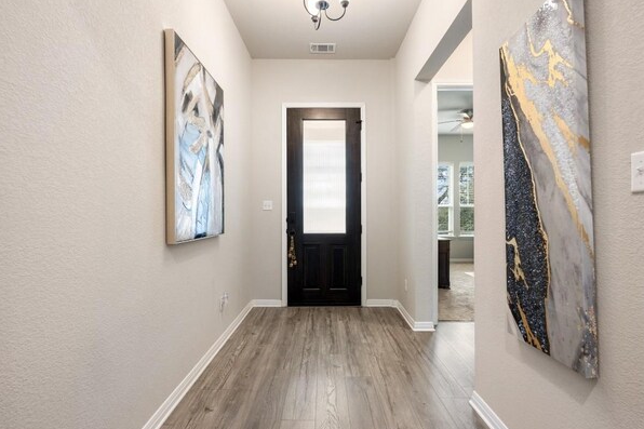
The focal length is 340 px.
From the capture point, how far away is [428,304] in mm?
3137

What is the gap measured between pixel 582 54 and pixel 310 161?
10.2 feet

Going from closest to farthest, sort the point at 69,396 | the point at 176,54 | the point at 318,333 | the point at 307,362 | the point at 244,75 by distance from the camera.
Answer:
1. the point at 69,396
2. the point at 176,54
3. the point at 307,362
4. the point at 318,333
5. the point at 244,75

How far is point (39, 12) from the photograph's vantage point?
103 centimetres

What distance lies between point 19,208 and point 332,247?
126 inches

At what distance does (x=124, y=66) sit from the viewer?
146 cm

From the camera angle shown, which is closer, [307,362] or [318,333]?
[307,362]

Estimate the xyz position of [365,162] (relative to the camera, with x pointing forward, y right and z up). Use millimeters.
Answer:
(3963, 518, 609)

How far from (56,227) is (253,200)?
2.90 meters

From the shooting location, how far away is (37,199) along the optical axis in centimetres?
102

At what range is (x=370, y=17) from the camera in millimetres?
3163

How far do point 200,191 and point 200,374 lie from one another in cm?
121

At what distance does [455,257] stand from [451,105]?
3.78 meters

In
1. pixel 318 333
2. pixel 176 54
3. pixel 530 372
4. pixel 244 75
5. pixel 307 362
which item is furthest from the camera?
pixel 244 75

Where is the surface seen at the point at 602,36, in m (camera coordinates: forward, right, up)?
(1.01, 0.84, 0.54)

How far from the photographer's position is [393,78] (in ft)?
13.1

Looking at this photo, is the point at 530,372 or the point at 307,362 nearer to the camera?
the point at 530,372

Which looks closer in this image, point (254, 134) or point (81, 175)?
point (81, 175)

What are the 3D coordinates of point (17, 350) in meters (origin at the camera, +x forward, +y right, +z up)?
(0.95, -0.85, -0.38)

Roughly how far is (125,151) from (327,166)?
8.86ft

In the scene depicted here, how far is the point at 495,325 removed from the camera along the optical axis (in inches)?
64.5

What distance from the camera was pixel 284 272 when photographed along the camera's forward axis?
397 centimetres

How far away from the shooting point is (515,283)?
55.4 inches
